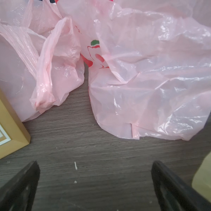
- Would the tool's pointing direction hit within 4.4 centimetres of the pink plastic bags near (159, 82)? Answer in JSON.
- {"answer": false}
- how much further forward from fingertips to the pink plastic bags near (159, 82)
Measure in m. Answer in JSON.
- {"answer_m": 0.069}
